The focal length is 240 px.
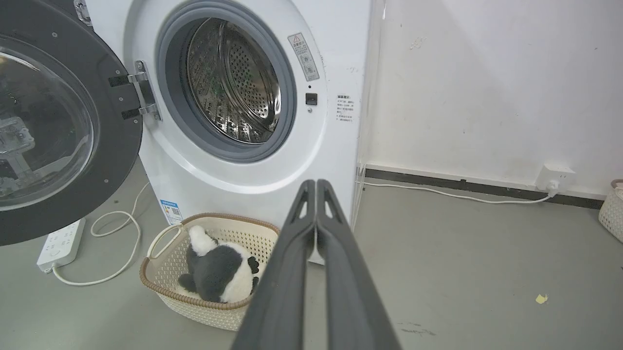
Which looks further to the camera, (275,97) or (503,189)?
(503,189)

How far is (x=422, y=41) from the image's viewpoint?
30.86 inches

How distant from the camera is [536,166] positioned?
2.820 ft

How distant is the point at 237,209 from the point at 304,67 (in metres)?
0.412

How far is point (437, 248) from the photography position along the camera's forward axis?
0.748 m

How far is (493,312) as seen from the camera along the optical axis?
1.857 feet

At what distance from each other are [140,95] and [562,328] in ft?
3.732

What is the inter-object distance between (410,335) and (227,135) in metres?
0.676

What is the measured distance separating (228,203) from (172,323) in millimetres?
313

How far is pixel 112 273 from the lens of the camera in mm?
681

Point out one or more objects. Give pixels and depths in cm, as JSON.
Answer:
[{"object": "wall socket", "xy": [555, 176], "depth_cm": 82.3}, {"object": "white power strip", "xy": [61, 243], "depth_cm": 75.0}]

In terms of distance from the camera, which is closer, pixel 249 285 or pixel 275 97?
pixel 249 285

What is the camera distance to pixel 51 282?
0.656 m

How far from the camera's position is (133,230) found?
2.747ft

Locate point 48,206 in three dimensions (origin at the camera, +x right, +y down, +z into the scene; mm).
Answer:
(-536, 69, 465)

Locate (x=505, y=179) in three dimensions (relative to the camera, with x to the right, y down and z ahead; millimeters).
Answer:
(765, 25, 915)

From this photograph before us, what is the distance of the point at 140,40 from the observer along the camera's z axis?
50.7cm
